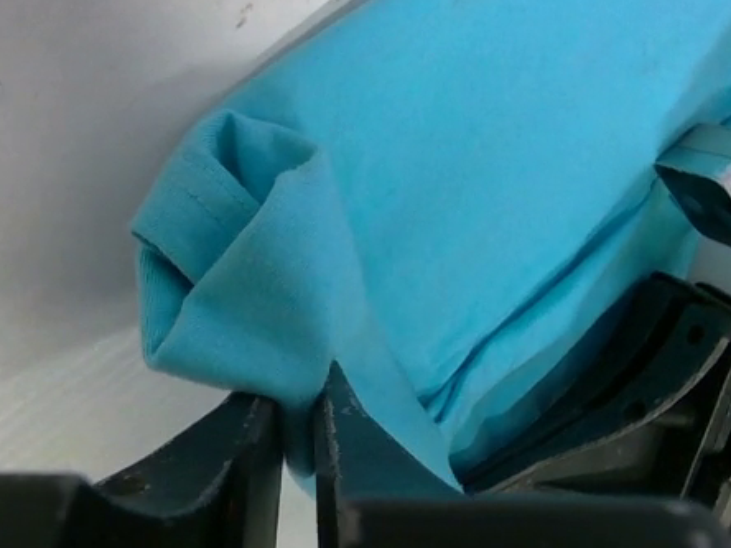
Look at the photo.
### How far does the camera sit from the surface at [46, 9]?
4.4 in

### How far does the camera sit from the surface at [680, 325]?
9.3 in

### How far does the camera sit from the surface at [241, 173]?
5.6 in

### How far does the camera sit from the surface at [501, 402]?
10.1 in

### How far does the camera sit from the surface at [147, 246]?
5.4 in

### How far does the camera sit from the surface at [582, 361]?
10.4 in

